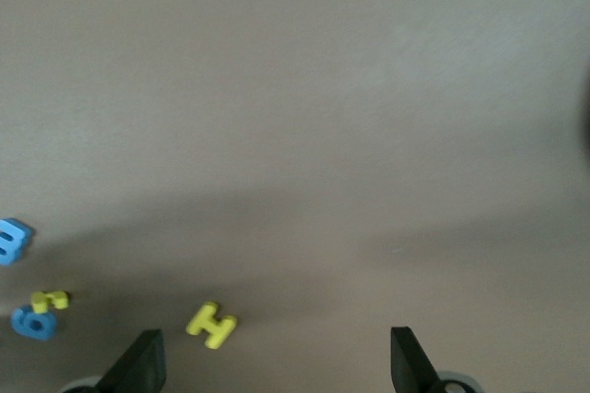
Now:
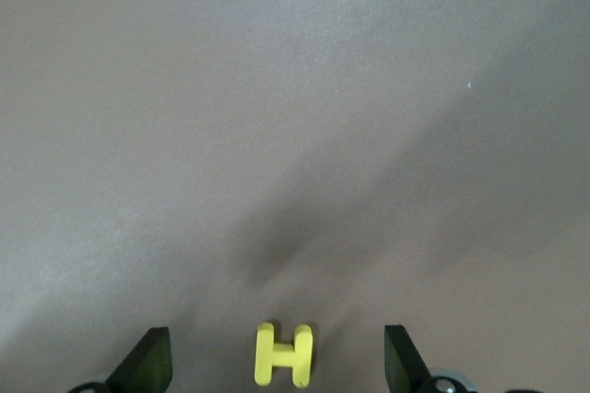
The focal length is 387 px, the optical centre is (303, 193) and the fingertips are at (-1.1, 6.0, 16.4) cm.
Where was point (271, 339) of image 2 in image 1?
[209, 313]
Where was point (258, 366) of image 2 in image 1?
[190, 324]
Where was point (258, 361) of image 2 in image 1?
[191, 322]
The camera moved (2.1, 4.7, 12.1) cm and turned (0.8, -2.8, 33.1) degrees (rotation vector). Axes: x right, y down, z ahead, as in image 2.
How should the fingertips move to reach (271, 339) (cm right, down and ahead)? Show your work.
Match in image 1: (209, 313)
Lens distortion: small
Without the rotation = (209, 313) rotated by (-0.8, 2.8, -33.1) degrees = (309, 345)
Disparity in x = 309 - 271 = 38 px
Pixels from centre = 309 - 303 = 6 px
Depth = (focal length * move right - pixels from centre * move ahead) / disparity = (387 * 2.1 - 6 * 12.1) / 38 = (812.7 - 72.6) / 38 = 740.1 / 38 = 19.5 cm
Right of the camera = (x - centre x) * depth / focal length = (271 - 303) * 19.5 / 387 = -1.6 cm
Down from the camera = (y - centre y) * depth / focal length = (339 - 193) * 19.5 / 387 = 7.4 cm
Offset = (right, down, depth) - fingertips = (-1.6, 7.4, 19.5) - (-1.1, 6.0, 16.4) = (-0.5, 1.4, 3.1) cm
If I closed now, would that point be between the fingertips? no
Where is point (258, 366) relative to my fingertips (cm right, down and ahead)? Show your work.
Match in image 1: (190, 324)
Lens distortion: small
Without the rotation = (190, 324) rotated by (-0.8, 2.8, -33.1) degrees = (299, 364)
Disparity in x = 299 - 258 = 41 px
Pixels from centre = 299 - 303 = -4 px
Depth = (focal length * move right - pixels from centre * move ahead) / disparity = (387 * 2.1 - (-4) * 12.1) / 41 = (812.7 - (-48.4)) / 41 = 861.1 / 41 = 21.0 cm
Right of the camera = (x - centre x) * depth / focal length = (258 - 303) * 21.0 / 387 = -2.4 cm
Down from the camera = (y - centre y) * depth / focal length = (366 - 193) * 21.0 / 387 = 9.4 cm
Offset = (right, down, depth) - fingertips = (-2.4, 9.4, 21.0) - (-1.1, 6.0, 16.4) = (-1.3, 3.4, 4.6) cm
If I closed now, would that point be between the fingertips? no
